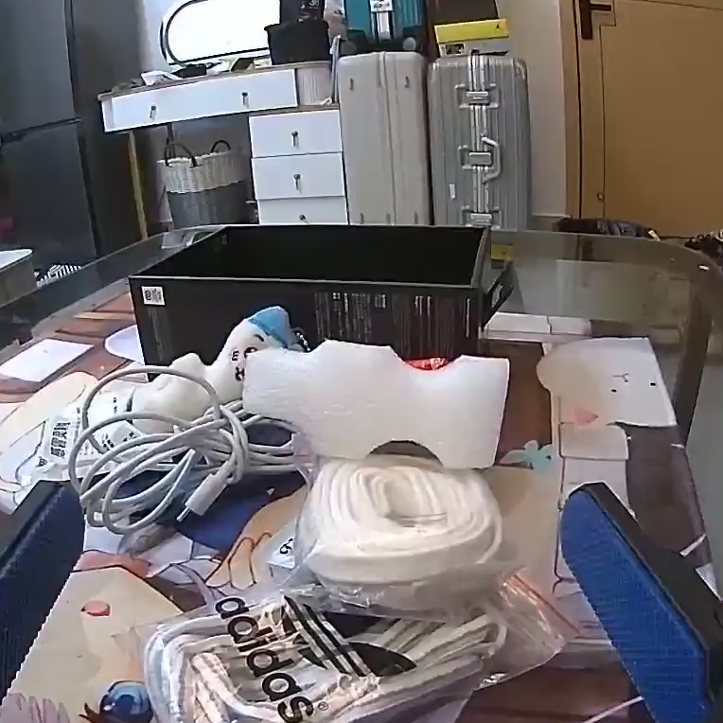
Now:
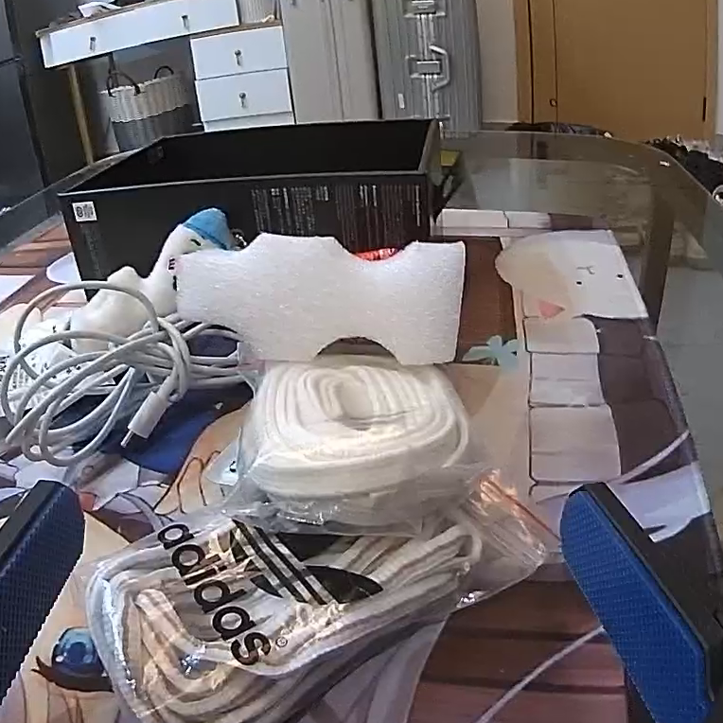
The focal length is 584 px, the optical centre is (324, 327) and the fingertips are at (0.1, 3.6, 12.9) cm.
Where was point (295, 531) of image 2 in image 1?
[341, 611]
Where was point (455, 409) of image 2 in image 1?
[491, 510]
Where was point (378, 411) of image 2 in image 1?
[423, 510]
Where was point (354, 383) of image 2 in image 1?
[402, 483]
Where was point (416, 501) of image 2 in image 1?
[452, 591]
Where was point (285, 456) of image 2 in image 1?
[339, 546]
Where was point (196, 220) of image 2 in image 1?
[260, 316]
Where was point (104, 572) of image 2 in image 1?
[163, 634]
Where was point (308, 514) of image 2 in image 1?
[356, 598]
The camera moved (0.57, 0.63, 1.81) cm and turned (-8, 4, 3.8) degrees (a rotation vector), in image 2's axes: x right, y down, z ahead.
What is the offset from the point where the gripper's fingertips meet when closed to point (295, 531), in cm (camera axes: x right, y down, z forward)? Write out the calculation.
Match in image 1: (341, 611)
Lens distortion: too large to triangulate
Estimated depth ≈ 13.4 cm
Right of the camera ≈ -0.7 cm
Down from the camera ≈ 4.9 cm
Offset = (right, down, depth) − fingertips = (-0.7, 4.9, 13.4) − (0.1, 3.6, 12.9) = (-0.8, 1.3, 0.5) cm
Is that point where the fingertips would close? maybe
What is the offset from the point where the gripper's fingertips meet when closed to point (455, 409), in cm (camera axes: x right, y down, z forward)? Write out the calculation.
Match in image 1: (491, 510)
Lens distortion: too large to triangulate
Estimated depth ≈ 14.3 cm
Right of the camera = (x − centre x) × depth ÷ focal length = (455 − 324) × 14.3 ÷ 584 = 3.2 cm
Down from the camera = (y − centre y) × depth ÷ focal length = (409 − 327) × 14.3 ÷ 584 = 2.0 cm
Offset = (right, down, depth) − fingertips = (3.2, 2.0, 14.3) − (0.1, 3.6, 12.9) = (3.1, -1.6, 1.4) cm
Is that point where the fingertips would close? no
